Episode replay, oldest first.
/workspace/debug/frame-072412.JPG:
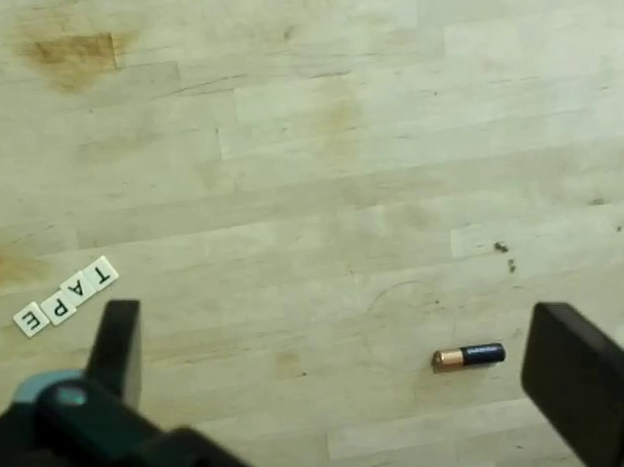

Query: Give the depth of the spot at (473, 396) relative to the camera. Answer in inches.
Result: 22 in.
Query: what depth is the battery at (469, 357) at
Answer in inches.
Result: 22 in.
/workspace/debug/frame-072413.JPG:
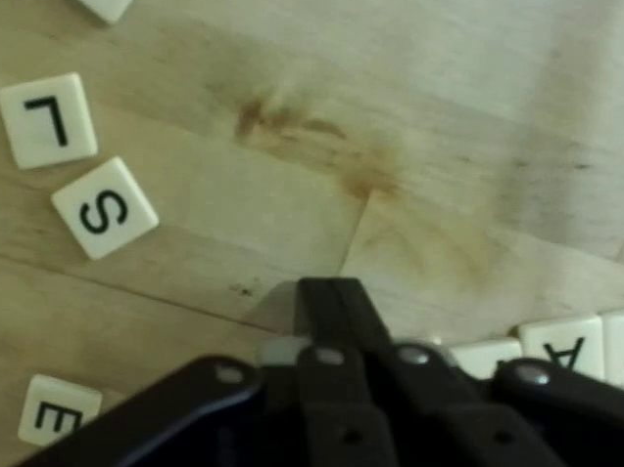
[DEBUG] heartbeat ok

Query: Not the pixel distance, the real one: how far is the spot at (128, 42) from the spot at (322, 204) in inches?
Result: 2 in.
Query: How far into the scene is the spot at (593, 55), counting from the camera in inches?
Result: 7 in.
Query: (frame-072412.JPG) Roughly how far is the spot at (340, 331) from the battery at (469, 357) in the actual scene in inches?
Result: 4 in.
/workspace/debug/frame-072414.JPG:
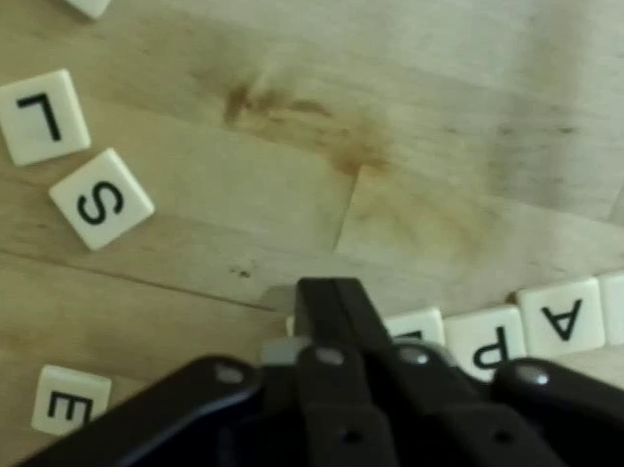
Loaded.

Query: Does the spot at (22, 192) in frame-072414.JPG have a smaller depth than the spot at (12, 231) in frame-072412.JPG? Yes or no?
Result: Yes.
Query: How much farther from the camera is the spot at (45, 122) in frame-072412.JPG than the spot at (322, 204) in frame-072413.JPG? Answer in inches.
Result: 11 in.
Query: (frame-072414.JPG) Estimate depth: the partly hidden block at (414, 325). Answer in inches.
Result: 7 in.
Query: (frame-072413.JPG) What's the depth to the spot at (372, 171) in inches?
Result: 7 in.
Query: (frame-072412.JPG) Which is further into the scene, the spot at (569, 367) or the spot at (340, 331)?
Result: The spot at (340, 331).
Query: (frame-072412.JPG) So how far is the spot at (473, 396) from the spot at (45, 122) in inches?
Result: 15 in.
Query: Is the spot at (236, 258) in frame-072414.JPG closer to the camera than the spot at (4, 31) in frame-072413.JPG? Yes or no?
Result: No.
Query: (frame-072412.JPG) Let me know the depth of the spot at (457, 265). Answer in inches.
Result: 21 in.
